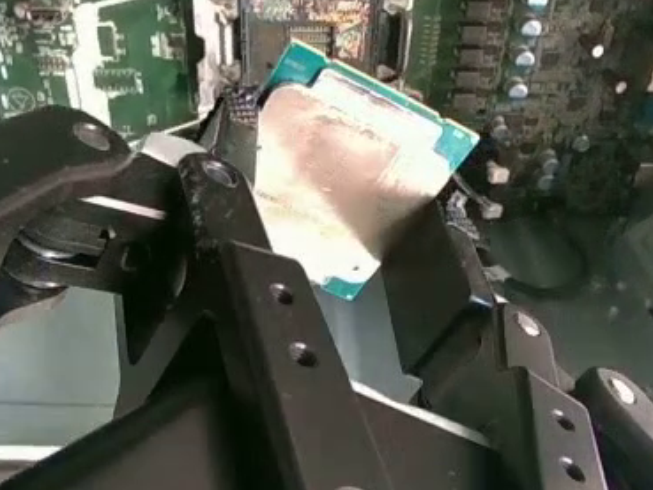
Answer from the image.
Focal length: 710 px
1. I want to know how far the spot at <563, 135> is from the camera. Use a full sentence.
The spot at <563, 135> sits 13.1 inches from the camera.
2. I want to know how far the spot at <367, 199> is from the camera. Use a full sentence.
The spot at <367, 199> sits 5.9 inches from the camera.
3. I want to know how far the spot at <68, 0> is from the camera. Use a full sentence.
The spot at <68, 0> sits 11.2 inches from the camera.
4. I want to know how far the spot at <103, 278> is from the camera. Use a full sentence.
The spot at <103, 278> sits 4.1 inches from the camera.
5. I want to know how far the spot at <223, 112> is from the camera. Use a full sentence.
The spot at <223, 112> sits 5.3 inches from the camera.
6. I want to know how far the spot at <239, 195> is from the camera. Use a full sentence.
The spot at <239, 195> sits 4.4 inches from the camera.
